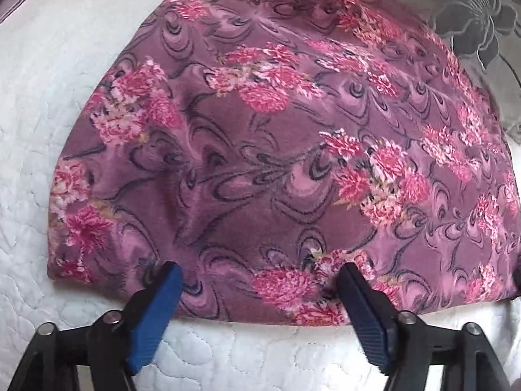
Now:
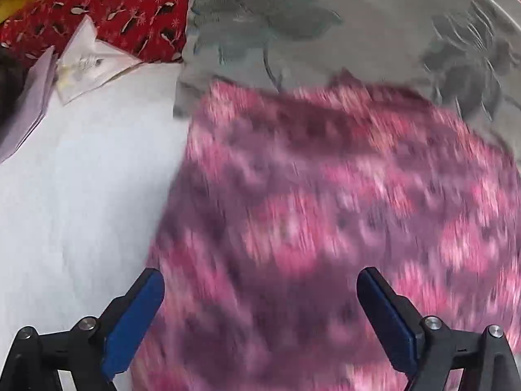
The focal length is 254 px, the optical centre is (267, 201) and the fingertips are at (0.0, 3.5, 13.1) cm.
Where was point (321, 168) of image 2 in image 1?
[303, 36]
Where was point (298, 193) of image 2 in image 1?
[276, 47]
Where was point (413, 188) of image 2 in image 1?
[398, 79]
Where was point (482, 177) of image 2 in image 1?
[468, 107]
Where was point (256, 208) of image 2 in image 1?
[227, 55]
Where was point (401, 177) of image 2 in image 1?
[387, 67]
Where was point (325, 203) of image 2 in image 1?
[304, 60]
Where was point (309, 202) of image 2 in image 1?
[287, 56]
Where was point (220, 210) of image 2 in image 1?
[189, 47]
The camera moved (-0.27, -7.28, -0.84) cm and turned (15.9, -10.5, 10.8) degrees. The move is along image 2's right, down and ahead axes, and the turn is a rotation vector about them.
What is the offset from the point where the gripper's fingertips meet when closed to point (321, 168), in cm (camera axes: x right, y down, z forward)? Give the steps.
In image 1: (303, 36)
Lens distortion: too large to triangulate
Estimated depth: about 20.2 cm
Right of the camera = (x - centre x) * depth / focal length = (321 - 267) * 20.2 / 254 = 4.3 cm
Down from the camera = (y - centre y) * depth / focal length = (168 - 201) * 20.2 / 254 = -2.6 cm
From the fingertips = (right, down, depth) - fingertips = (4.3, -2.6, 20.2) - (0.0, 3.5, 13.1) = (4.3, -6.1, 7.1) cm
Between the fingers? no
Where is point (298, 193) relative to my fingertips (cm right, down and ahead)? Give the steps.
In image 1: (276, 47)
Lens distortion: too large to triangulate
Estimated depth: about 19.5 cm
Right of the camera = (x - centre x) * depth / focal length = (298 - 267) * 19.5 / 254 = 2.4 cm
Down from the camera = (y - centre y) * depth / focal length = (193 - 201) * 19.5 / 254 = -0.6 cm
From the fingertips = (right, down, depth) - fingertips = (2.4, -0.6, 19.5) - (0.0, 3.5, 13.1) = (2.4, -4.1, 6.4) cm
Between the fingers? no
